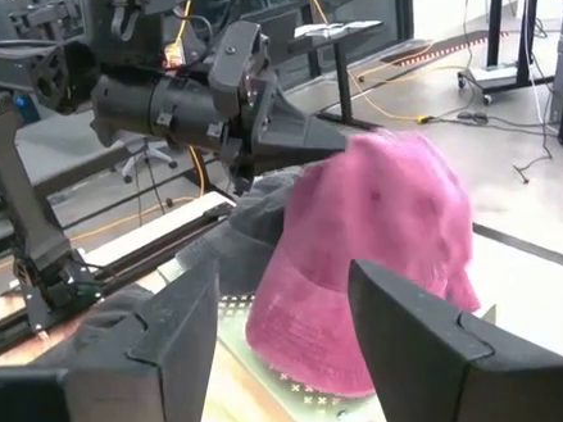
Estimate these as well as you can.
Input: Is the separation between the grey hat seen at (240,241) and the tool tip below 700 mm?
a) Yes
b) No
Output: a
